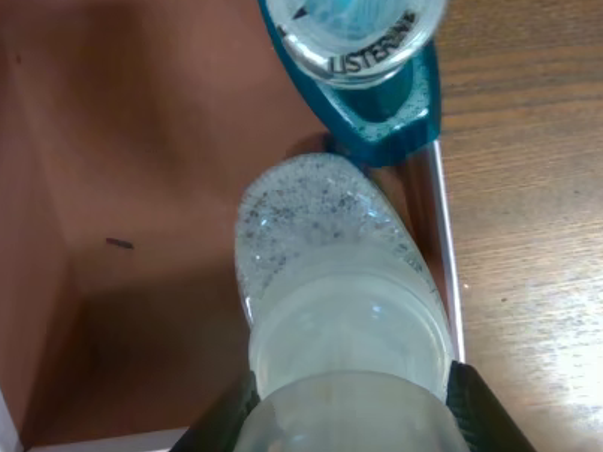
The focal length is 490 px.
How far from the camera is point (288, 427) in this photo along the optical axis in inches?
2.65

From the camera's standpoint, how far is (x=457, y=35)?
0.795 ft

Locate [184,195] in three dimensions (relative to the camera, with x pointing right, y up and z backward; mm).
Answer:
(-63, 17, -269)

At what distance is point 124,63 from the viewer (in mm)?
254

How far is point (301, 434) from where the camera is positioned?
0.213ft

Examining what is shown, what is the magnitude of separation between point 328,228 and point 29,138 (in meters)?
0.217

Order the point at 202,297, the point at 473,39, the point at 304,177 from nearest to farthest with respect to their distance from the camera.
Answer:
the point at 304,177, the point at 473,39, the point at 202,297

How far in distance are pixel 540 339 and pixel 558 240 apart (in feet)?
0.199

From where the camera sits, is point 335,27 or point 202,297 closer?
point 335,27

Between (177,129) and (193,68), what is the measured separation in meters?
0.033

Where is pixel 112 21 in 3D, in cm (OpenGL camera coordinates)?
(-9.5, 10.4, -25.0)

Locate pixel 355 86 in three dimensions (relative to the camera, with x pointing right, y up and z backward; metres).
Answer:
(0.012, 0.032, -0.110)

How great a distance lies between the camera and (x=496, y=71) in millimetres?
245

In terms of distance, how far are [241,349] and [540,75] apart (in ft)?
0.736

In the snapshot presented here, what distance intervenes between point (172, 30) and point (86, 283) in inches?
5.83

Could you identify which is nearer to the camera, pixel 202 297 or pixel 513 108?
pixel 513 108

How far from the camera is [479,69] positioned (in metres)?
0.246

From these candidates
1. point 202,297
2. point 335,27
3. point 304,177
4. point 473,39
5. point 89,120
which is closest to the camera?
point 335,27

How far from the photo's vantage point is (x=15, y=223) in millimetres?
241

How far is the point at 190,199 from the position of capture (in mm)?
270

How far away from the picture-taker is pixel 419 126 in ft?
0.414

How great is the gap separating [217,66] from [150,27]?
0.039 m

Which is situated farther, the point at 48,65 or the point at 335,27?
the point at 48,65
